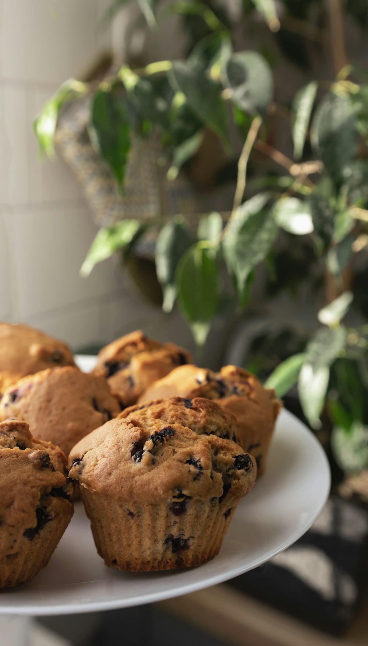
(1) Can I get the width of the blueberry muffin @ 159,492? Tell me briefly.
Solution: Close to 7.0 centimetres.
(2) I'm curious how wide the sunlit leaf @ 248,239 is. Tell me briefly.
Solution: Looks like 2.9 centimetres.
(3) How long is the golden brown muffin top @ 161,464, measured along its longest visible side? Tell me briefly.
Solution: Estimated 7.4 centimetres.
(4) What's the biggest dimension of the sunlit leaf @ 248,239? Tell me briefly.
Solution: Roughly 6.9 centimetres.
